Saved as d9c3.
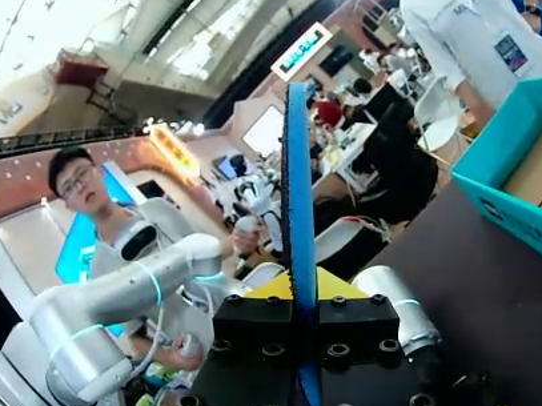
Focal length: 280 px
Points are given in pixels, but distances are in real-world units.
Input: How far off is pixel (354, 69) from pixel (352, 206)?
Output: 5.98 m
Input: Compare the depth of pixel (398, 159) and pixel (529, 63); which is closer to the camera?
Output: pixel (529, 63)
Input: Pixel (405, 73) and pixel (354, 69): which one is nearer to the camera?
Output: pixel (405, 73)
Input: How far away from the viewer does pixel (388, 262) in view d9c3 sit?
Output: 0.73 m
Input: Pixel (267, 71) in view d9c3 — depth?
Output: 7.03 m
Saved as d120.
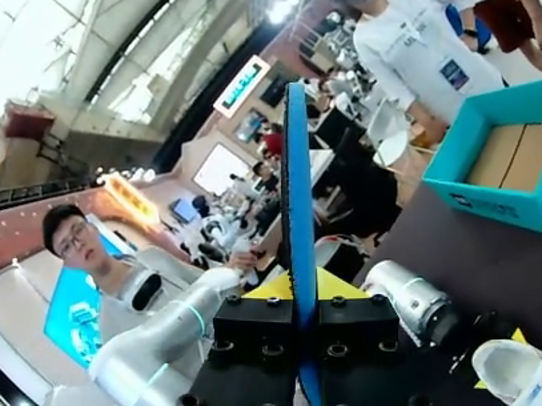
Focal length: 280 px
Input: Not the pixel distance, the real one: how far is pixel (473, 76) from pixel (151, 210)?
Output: 5.16 m
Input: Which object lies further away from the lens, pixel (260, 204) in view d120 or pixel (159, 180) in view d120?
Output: pixel (159, 180) in view d120
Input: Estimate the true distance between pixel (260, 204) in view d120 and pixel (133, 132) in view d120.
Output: 4.93 m
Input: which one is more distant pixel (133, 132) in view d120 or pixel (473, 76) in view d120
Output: pixel (133, 132) in view d120
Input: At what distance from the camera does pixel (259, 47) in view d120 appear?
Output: 6.76 m
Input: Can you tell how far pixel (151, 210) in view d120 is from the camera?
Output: 4.92 m
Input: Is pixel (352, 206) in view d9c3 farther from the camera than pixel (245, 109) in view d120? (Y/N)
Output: N
